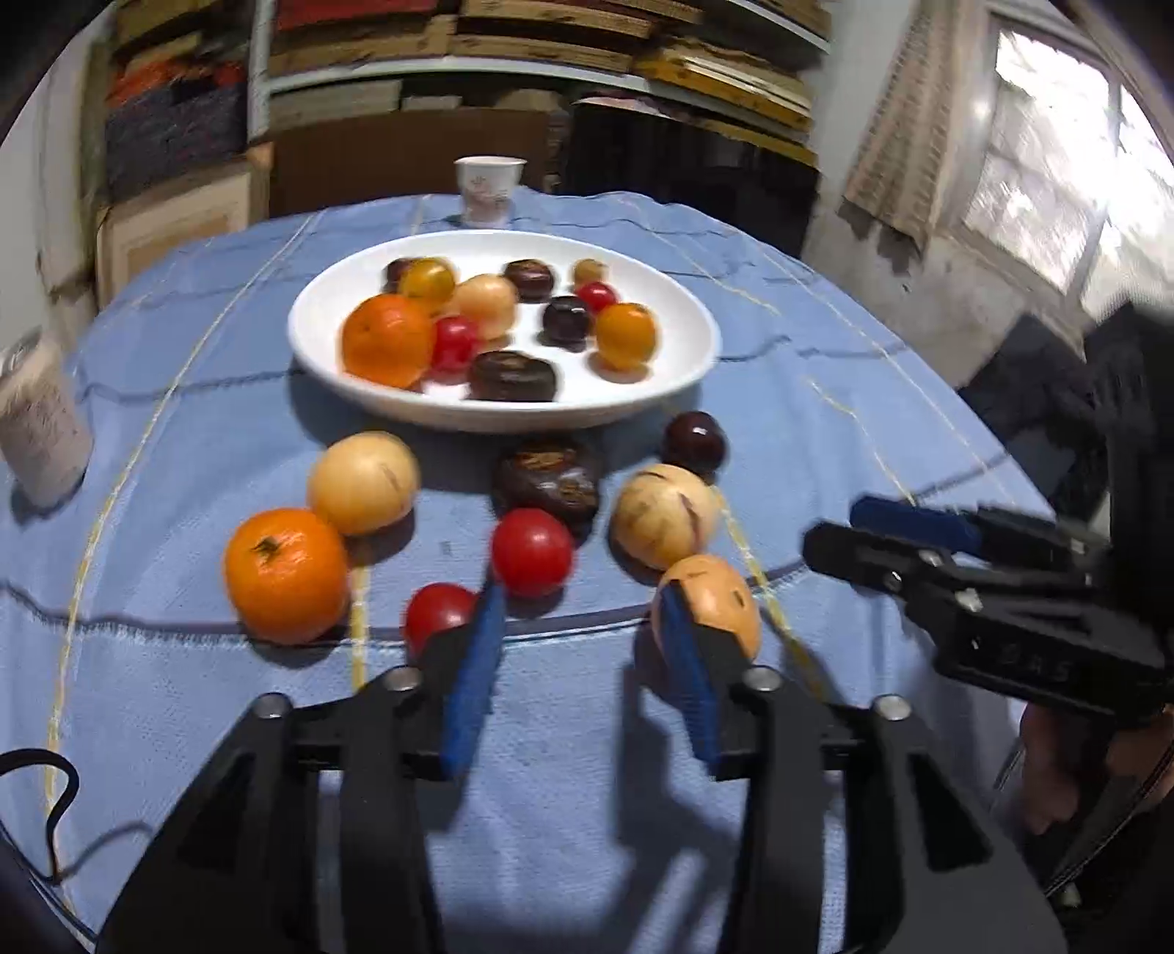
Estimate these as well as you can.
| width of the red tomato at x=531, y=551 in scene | 0.028 metres |
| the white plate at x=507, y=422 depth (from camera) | 0.173 metres |
